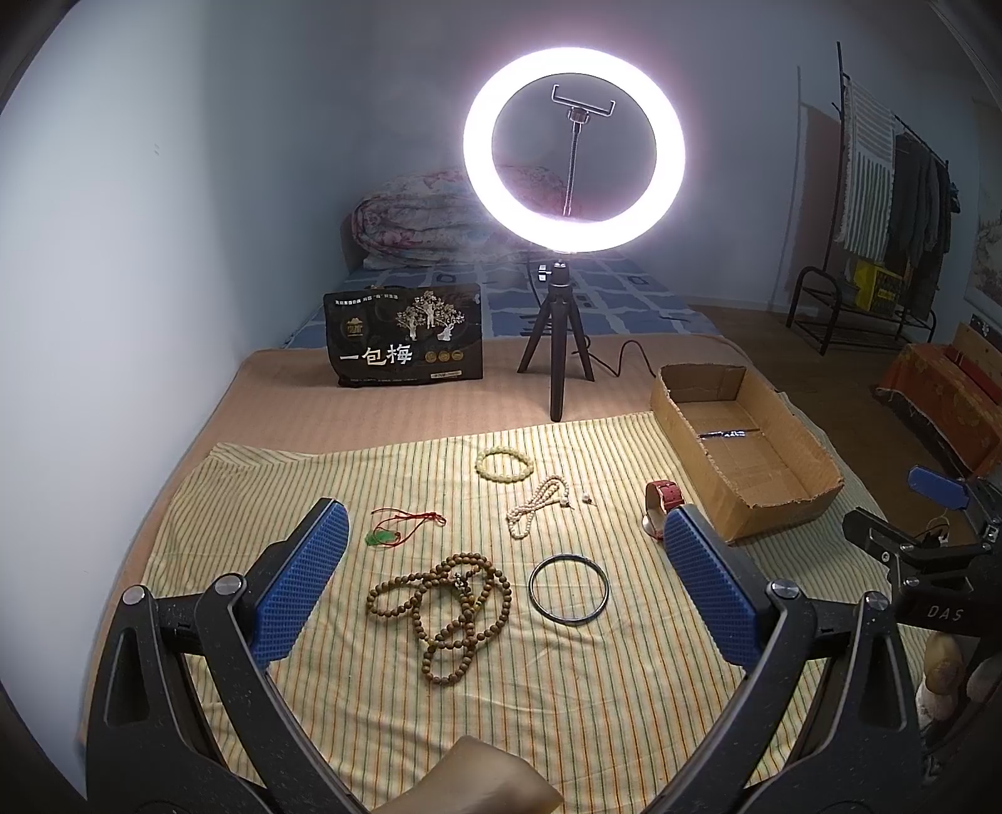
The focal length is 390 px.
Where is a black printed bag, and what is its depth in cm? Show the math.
Pixel: (404, 335)
Edges: (401, 287), (406, 384)
Span in pixels = sqrt((406 - 401)^2 + (384 - 287)^2) = 97 px
Real span ≈ 14.3 cm
Distance from the camera = focal length * real span / span in pixels = 390 * 14.3 / 97 = 57.5 cm
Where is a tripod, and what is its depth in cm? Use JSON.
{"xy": [561, 351], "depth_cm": 49.5}
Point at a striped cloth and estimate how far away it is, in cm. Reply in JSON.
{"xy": [564, 702], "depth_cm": 21.3}
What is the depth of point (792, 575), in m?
0.27
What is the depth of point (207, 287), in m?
0.47
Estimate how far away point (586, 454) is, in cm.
43.8
